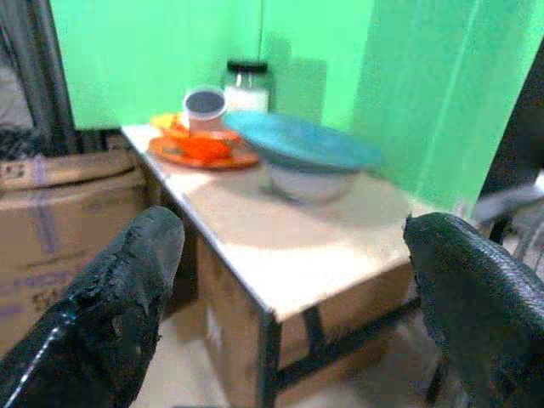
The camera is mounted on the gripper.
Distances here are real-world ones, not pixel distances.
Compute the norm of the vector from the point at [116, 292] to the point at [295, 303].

26.2 cm

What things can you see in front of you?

I can see a table holding a blue dish, a white bowl, an orange plate with orange items on it, a cup and a jar, with cardboard boxes beside and under the table and a green wall behind it.

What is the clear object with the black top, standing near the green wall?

It is a jar with a black lid and something white inside.

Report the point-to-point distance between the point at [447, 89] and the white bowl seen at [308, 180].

22.9 cm

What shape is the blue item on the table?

It is round, like a shallow disc or plate.

